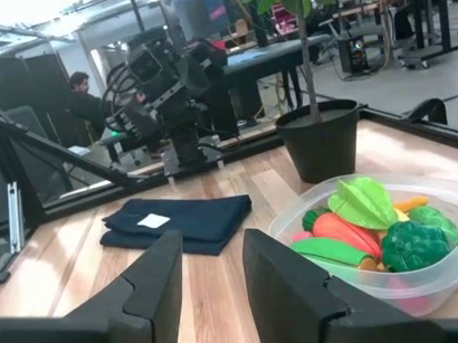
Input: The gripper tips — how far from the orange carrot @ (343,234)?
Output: 27.9cm
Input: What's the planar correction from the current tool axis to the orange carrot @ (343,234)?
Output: 14.5cm right, 11.3cm down
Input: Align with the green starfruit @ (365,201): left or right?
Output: right
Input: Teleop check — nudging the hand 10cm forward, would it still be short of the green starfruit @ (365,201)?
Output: yes
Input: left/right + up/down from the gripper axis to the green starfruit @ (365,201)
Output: 16.2cm right, 8.0cm down
